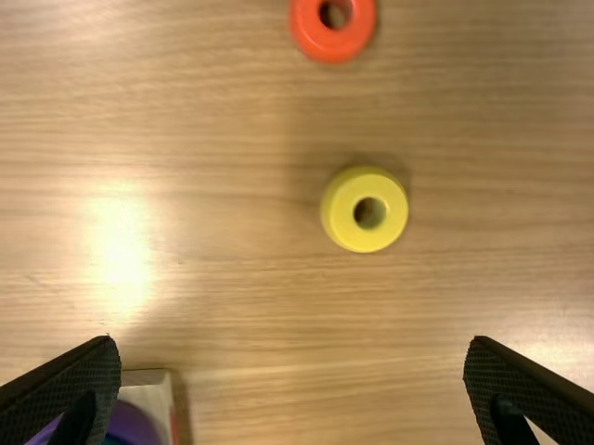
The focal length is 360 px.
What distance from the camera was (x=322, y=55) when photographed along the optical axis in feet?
0.59

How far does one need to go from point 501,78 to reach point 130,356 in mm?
280

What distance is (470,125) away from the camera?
20.8 centimetres

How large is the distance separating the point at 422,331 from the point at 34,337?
0.813 ft

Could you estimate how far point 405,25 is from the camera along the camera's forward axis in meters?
0.19

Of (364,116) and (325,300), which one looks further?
(325,300)

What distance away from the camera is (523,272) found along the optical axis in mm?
234

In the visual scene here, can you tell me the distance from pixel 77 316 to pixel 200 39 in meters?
0.18

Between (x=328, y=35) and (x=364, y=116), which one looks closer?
(x=328, y=35)

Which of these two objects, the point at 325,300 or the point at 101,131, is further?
the point at 325,300

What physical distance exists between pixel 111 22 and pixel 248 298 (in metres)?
0.17

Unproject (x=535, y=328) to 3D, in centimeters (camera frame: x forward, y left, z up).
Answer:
(24.5, -16.8, -7.2)

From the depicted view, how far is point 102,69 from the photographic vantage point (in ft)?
0.62

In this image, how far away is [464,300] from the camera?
0.24m

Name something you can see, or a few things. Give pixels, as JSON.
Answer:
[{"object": "yellow ring", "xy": [343, 216]}]

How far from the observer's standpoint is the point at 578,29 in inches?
7.86

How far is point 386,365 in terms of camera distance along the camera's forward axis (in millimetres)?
244

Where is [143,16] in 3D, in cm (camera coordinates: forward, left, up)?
(18.3, 7.6, 10.7)
